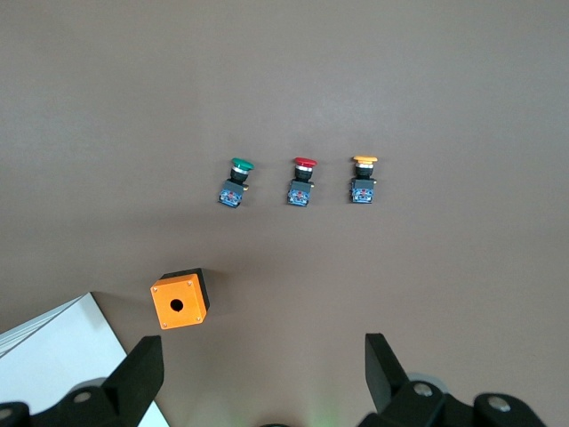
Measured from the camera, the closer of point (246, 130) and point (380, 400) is point (380, 400).
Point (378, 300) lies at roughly 642mm from the camera.
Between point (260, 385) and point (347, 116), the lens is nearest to point (347, 116).
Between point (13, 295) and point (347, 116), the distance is 689mm.
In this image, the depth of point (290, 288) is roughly 637mm.
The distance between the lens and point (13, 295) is 633mm.
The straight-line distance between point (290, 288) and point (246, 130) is 294mm.
